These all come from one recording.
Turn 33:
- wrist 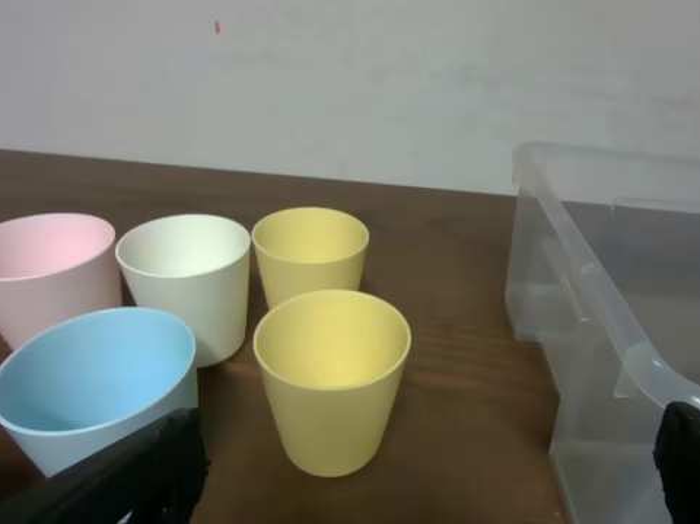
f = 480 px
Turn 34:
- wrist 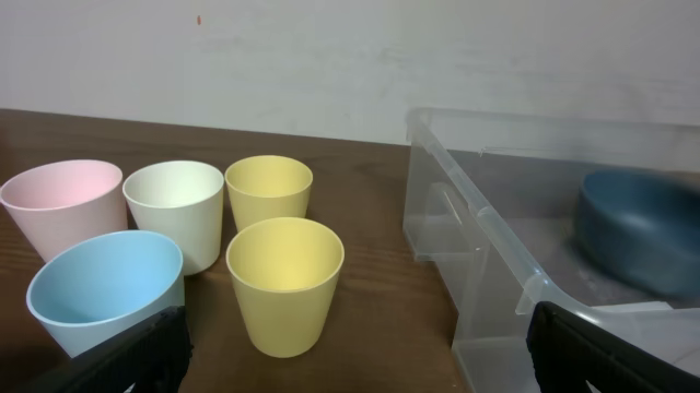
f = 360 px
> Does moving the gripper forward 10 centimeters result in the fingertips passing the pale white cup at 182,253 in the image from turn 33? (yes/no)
No
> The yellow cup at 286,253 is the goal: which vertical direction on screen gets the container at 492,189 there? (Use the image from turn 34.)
down
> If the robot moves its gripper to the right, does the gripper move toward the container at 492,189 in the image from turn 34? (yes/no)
Yes
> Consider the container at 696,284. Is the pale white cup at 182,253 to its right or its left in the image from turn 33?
left
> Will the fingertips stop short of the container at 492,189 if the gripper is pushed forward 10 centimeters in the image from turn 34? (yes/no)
Yes
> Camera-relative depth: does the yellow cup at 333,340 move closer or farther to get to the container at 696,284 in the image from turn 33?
farther
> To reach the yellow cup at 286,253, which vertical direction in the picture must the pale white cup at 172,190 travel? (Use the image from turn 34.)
down
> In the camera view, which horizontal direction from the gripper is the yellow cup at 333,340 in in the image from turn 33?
left
